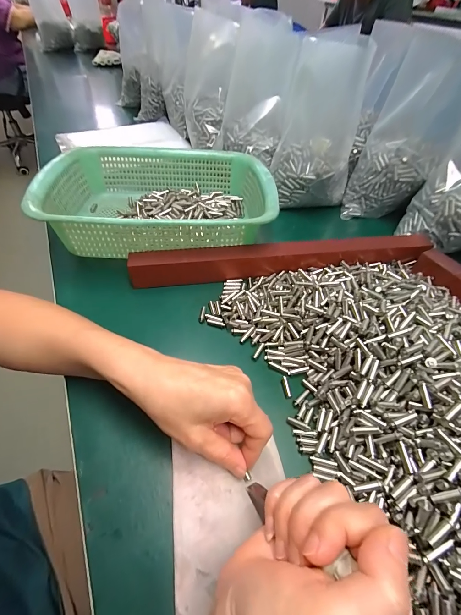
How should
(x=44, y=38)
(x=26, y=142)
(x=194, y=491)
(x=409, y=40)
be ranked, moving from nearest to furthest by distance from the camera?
(x=194, y=491), (x=409, y=40), (x=44, y=38), (x=26, y=142)

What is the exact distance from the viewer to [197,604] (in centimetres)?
17.5

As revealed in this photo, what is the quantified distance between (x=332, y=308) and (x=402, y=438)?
0.13 m

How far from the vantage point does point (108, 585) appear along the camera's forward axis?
0.591ft

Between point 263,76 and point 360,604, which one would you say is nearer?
point 360,604

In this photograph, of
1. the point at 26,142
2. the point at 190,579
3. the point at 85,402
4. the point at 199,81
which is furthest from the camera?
the point at 26,142

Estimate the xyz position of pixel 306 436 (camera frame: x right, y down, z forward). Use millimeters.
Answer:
(66, 111, 243)

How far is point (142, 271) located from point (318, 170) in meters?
0.31

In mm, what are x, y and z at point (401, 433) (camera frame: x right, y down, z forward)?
(129, 96, 212)

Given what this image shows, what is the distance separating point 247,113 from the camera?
0.49 metres

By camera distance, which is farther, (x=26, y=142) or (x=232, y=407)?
(x=26, y=142)

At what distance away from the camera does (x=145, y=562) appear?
189 mm

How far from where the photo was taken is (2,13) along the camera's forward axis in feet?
5.04

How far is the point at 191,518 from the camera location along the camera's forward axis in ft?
0.67

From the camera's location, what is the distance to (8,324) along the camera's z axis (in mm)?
247

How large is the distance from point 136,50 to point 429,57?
0.68 m

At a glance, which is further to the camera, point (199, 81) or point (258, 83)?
point (199, 81)

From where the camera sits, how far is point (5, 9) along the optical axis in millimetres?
1505

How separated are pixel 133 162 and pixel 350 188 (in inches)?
14.48

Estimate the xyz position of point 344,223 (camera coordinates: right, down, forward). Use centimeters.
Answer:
(19.9, -14.6, 48.9)

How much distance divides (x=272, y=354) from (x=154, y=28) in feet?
2.54

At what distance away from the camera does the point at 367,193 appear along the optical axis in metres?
0.46

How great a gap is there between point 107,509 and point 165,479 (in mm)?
44
